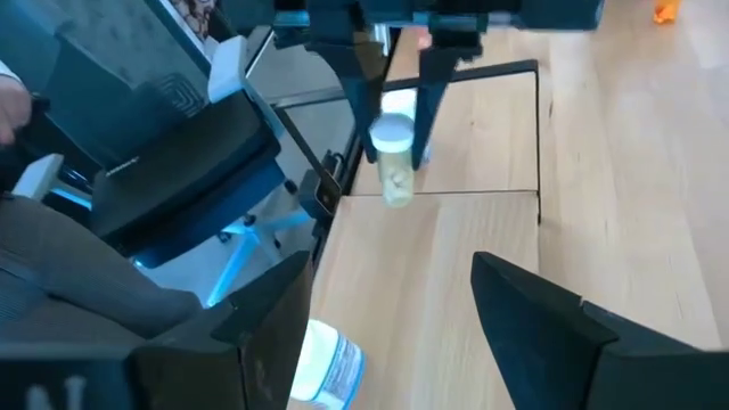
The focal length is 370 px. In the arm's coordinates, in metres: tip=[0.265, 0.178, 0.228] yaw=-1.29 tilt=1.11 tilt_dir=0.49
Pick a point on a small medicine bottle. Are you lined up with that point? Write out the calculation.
Small medicine bottle: at (395, 160)
Where the gripper would land if it went straight down: (491, 400)
Offset right in the picture ≈ -0.014 m
Offset up in the picture ≈ 0.107 m
Picture right, in the arm's axes = (cos(yaw), sin(yaw)) = (cos(-1.29), sin(-1.29)) = (0.277, -0.961)
Picture up, in the arm's axes = (-sin(yaw), cos(yaw)) = (0.961, 0.277)
Move = offset right × picture right + offset up × picture up = -0.014 × (0.277, -0.961) + 0.107 × (0.961, 0.277) = (0.099, 0.043) m
New position = tip + move = (0.265, 0.178) + (0.099, 0.043) = (0.364, 0.221) m
Length of the move = √(0.099² + 0.043²) = 0.108 m
Lined up (within 0.02 m)? 0.108 ≥ 0.02, so no
